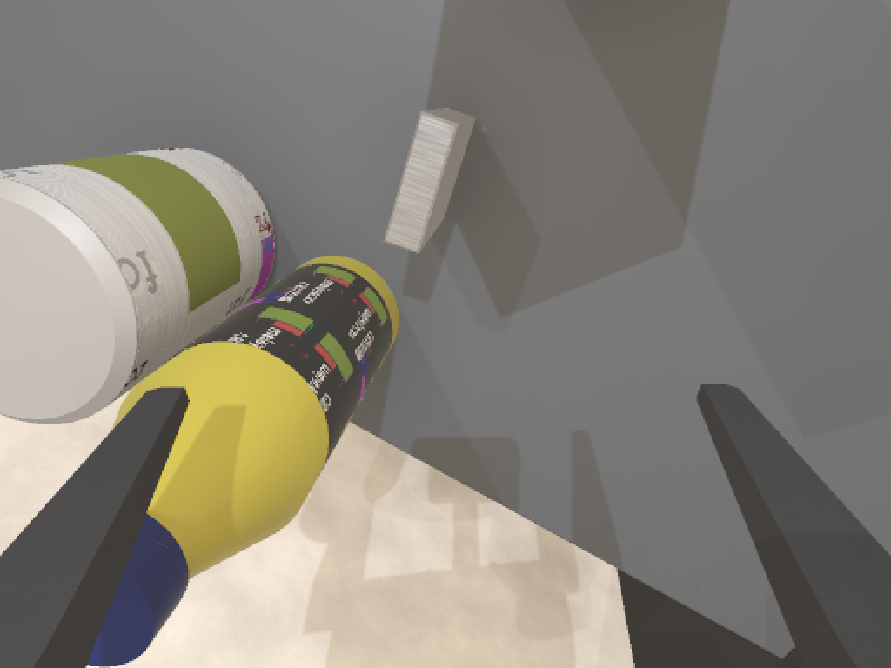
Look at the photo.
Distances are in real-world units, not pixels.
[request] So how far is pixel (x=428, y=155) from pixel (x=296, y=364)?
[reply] Roughly 74 mm
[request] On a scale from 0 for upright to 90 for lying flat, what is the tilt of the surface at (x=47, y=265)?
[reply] Roughly 90°
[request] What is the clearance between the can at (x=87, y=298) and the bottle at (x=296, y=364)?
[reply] Roughly 7 mm
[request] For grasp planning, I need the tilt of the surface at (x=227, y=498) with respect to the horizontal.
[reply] Roughly 68°
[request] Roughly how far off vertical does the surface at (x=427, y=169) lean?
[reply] Roughly 90°
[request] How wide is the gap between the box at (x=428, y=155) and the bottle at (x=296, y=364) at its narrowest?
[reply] Roughly 33 mm
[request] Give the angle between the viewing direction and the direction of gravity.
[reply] Roughly 22°
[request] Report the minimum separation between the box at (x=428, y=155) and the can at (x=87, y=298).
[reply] Roughly 62 mm
